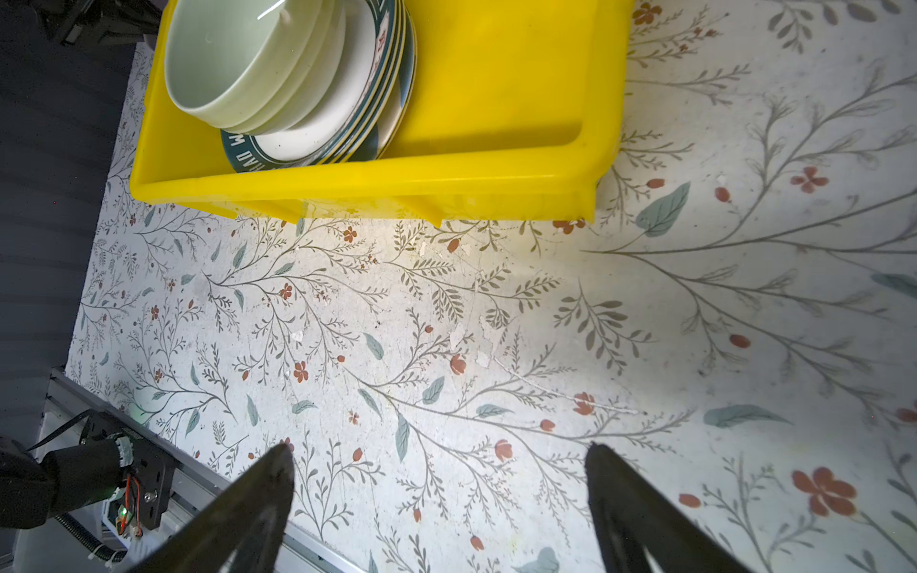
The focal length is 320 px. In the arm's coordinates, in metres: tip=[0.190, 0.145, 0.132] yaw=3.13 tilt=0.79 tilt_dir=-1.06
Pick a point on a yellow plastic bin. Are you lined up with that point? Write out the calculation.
Yellow plastic bin: at (495, 100)
Where the gripper would land if lowered vertically: (525, 401)
Offset right in the picture ≈ -0.007 m
Offset up in the picture ≈ 0.193 m
Picture right, in the arm's axes = (cos(yaw), sin(yaw)) = (cos(3.13), sin(3.13)) = (-1.000, 0.012)
Picture up, in the arm's axes = (-sin(yaw), cos(yaw)) = (-0.012, -1.000)
Move = offset right × picture right + offset up × picture up = -0.007 × (-1.000, 0.012) + 0.193 × (-0.012, -1.000) = (0.005, -0.193) m
New position = tip + move = (0.190, 0.145) + (0.005, -0.193) = (0.195, -0.048) m
Distance to move = √(0.005² + (-0.193)²) = 0.193 m
Lined up (within 0.02 m)? 0.193 ≥ 0.02, so no
